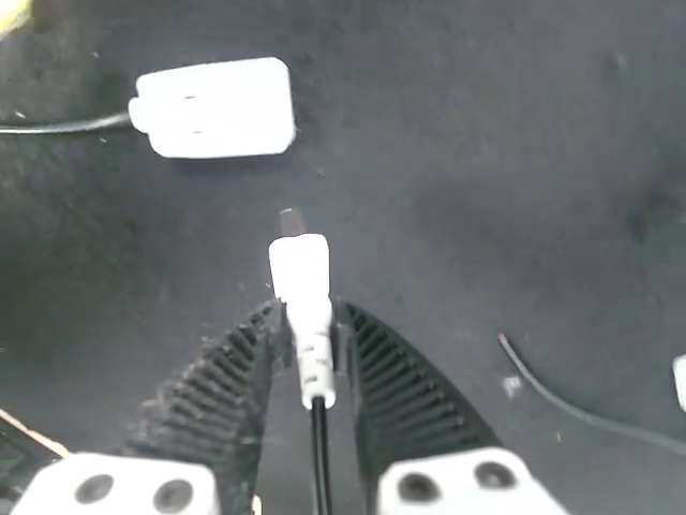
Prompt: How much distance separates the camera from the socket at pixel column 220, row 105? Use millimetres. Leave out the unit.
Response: 172

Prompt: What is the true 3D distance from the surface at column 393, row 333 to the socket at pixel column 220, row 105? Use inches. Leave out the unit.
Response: 4.2

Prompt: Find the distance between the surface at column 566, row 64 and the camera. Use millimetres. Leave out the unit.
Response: 177

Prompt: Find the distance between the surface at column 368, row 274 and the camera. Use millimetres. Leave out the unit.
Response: 216

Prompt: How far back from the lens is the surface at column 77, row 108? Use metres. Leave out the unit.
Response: 0.189

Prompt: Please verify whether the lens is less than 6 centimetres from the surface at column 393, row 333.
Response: No

